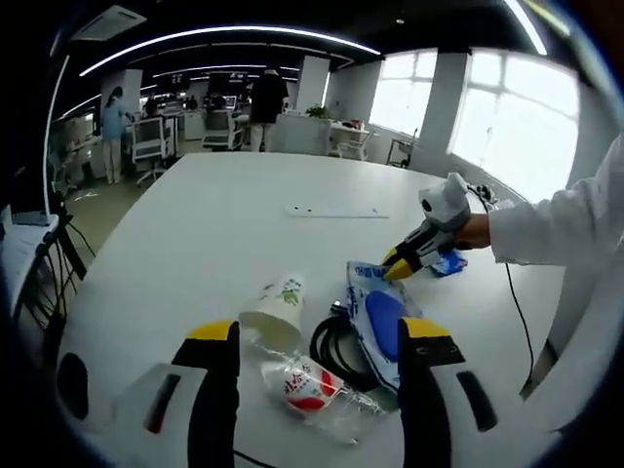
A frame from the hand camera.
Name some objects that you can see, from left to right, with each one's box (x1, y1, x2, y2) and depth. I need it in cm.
- white office chair: [202, 110, 243, 150]; 219.8 cm
- white paper cup: [239, 274, 305, 351]; 19.8 cm
- white office chair: [266, 114, 331, 156]; 148.7 cm
- white plastic strip: [284, 204, 390, 218]; 50.3 cm
- green potted plant: [306, 104, 330, 119]; 319.2 cm
- black coiled cable: [309, 305, 379, 392]; 22.1 cm
- white office chair: [337, 130, 374, 161]; 259.7 cm
- blue snack wrapper: [429, 249, 467, 278]; 41.8 cm

